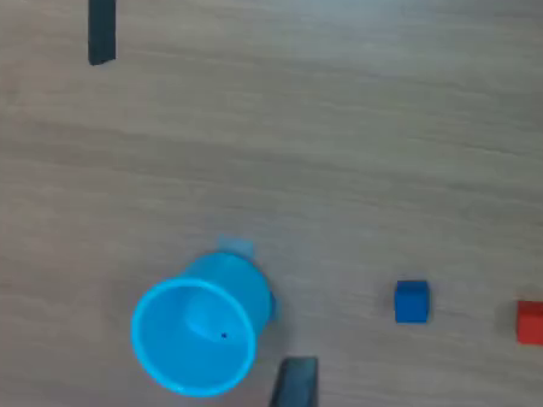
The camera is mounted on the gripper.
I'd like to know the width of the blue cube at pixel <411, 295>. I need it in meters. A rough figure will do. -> 0.03 meters
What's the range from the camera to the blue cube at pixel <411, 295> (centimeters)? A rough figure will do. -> 59 centimeters
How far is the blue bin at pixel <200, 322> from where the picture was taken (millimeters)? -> 642 millimeters
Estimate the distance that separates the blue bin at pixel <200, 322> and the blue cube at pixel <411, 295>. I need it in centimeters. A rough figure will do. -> 19 centimeters
